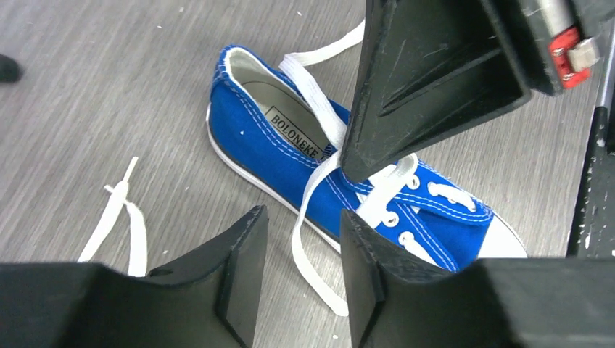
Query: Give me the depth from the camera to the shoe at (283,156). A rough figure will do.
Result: 18 centimetres
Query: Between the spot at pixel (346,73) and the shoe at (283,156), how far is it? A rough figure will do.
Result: 12 centimetres
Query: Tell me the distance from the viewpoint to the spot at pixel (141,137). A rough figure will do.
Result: 22 centimetres
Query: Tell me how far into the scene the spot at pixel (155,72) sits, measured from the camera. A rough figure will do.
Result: 23 centimetres
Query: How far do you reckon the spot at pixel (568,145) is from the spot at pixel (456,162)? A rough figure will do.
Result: 12 centimetres
